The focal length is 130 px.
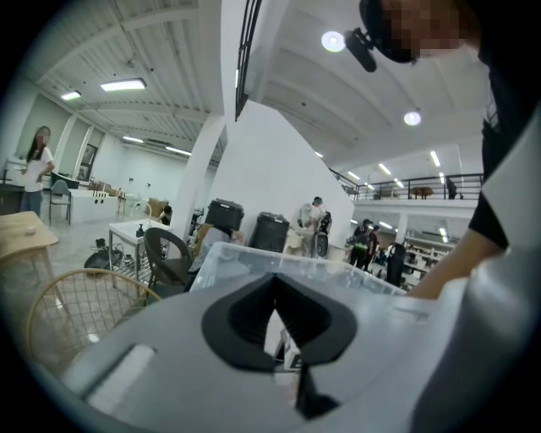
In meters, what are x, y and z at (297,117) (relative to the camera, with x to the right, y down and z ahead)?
(1.243, -4.591, 5.445)

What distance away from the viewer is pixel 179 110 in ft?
5.69

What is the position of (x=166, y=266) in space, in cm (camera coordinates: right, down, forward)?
(-67.3, 36.8, 63.7)

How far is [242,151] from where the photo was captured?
101.82 inches

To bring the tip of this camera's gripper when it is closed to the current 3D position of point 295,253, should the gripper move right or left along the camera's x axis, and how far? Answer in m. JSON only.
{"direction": "right", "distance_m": 0.498}

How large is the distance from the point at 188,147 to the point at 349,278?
503.1 cm

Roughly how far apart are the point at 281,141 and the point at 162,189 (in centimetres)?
469.9

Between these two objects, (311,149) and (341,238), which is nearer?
(311,149)

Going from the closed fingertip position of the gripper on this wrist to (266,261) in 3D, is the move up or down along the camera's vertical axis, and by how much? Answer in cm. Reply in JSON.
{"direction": "down", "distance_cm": 13.5}

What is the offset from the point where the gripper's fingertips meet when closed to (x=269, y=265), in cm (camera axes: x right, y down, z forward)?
(-1.8, 15.0, 33.1)

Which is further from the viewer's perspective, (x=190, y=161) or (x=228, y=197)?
(x=228, y=197)

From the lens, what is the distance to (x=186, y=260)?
1069 mm

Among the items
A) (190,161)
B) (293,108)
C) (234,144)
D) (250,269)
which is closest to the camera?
(250,269)

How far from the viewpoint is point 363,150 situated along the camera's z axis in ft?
18.87

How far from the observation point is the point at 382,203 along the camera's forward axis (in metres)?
4.07

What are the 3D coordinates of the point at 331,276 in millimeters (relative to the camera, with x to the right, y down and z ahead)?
(282, 319, 527)

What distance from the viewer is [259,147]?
268.1 cm

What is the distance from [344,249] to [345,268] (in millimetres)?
2857

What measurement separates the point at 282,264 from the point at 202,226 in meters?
1.48

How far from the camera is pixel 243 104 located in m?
2.64

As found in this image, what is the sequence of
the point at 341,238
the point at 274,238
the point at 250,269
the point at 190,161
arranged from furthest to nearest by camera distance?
the point at 341,238 > the point at 274,238 > the point at 190,161 > the point at 250,269

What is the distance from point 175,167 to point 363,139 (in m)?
8.71

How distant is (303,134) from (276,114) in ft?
14.71

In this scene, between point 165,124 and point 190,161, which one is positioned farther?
point 165,124

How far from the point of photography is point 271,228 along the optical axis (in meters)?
2.07

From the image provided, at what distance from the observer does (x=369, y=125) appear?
425.5 cm

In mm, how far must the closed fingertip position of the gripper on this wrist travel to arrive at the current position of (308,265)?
450
